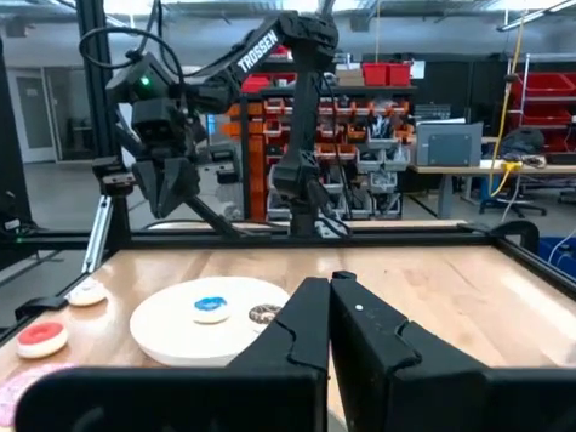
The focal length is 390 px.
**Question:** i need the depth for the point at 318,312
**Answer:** Approx. 0.08 meters

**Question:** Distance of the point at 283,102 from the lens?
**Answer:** Approx. 2.55 meters

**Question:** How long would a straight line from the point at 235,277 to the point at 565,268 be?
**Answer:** Approx. 2.59 meters

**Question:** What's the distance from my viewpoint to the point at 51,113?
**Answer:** Approx. 4.87 meters

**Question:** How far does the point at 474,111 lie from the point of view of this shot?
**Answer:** Approx. 4.16 meters

